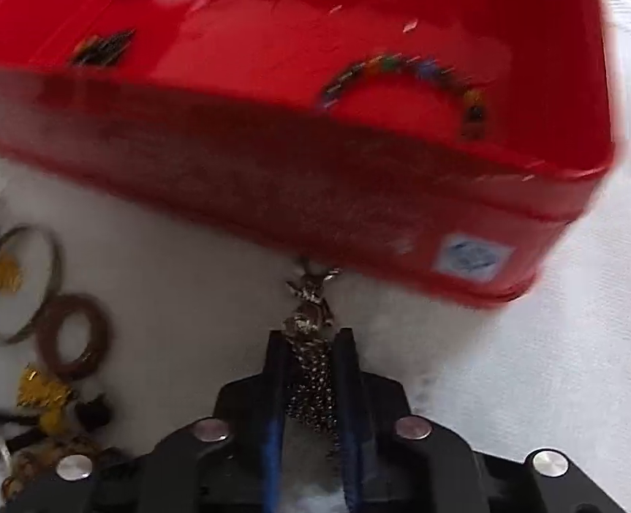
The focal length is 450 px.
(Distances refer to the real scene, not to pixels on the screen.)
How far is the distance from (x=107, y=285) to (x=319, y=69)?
0.12 m

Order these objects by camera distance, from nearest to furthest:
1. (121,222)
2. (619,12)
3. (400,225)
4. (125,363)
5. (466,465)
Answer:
(466,465) → (400,225) → (125,363) → (121,222) → (619,12)

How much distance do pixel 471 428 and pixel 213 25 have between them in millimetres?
204

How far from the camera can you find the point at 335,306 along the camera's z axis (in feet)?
0.43

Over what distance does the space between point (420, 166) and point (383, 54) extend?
115 mm

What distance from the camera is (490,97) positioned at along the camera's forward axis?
15.9cm

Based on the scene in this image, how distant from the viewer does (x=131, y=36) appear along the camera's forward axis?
0.20 metres

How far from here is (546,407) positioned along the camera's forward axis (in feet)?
0.36

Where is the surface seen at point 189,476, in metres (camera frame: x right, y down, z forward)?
(-0.021, 0.037, 0.067)

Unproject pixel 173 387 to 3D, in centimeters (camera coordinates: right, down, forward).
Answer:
(-4.2, 3.9, 12.5)

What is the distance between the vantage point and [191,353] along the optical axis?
0.13 meters

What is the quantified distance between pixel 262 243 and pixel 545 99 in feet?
0.39

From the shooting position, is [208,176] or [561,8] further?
[561,8]

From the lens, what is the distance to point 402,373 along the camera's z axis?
0.397 feet

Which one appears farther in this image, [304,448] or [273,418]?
[304,448]

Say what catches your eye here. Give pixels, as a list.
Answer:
- silver chain [309,374]

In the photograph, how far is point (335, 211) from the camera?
0.351ft

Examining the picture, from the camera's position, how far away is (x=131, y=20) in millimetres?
210
